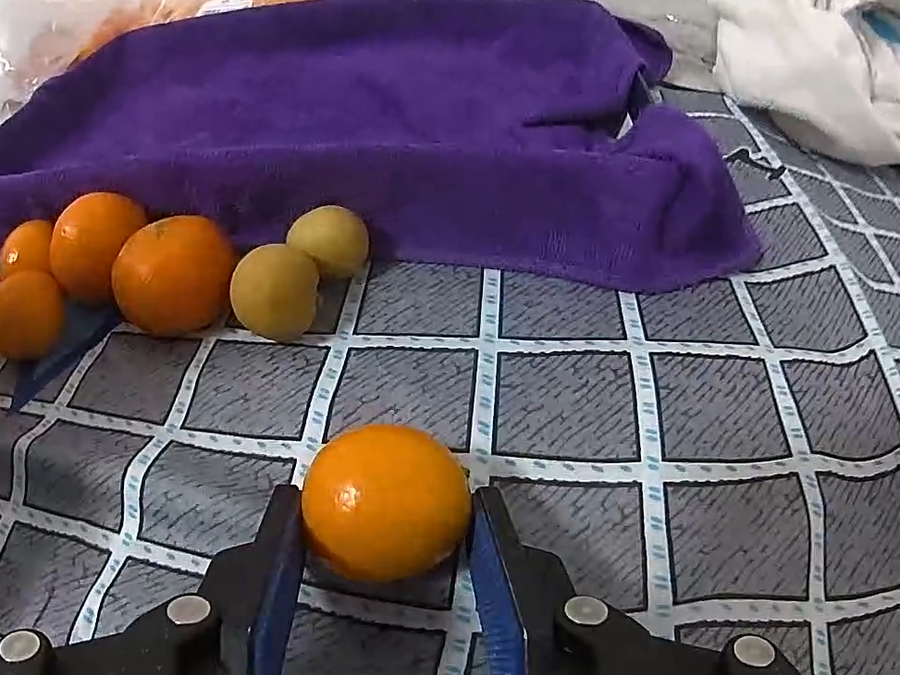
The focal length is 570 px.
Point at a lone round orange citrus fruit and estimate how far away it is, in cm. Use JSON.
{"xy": [386, 502], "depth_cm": 10.1}
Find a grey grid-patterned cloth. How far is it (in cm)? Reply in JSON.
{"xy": [652, 394], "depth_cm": 13.9}
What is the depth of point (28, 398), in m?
0.162
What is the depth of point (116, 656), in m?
0.067
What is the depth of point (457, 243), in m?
0.178
